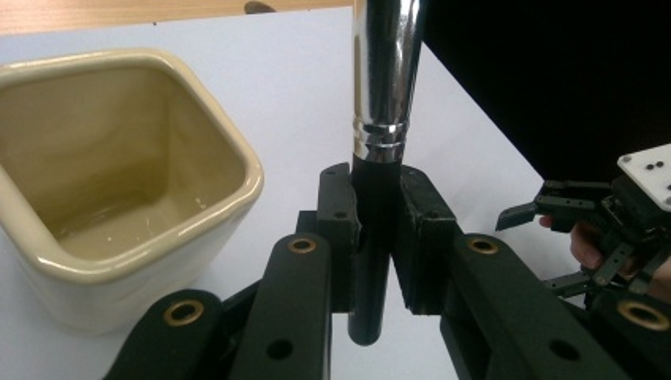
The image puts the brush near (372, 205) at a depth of 9.2 centimetres.
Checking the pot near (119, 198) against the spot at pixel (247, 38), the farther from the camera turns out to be the spot at pixel (247, 38).
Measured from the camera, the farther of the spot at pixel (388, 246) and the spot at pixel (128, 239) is the spot at pixel (128, 239).
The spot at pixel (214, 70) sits 30.8 centimetres from the camera.
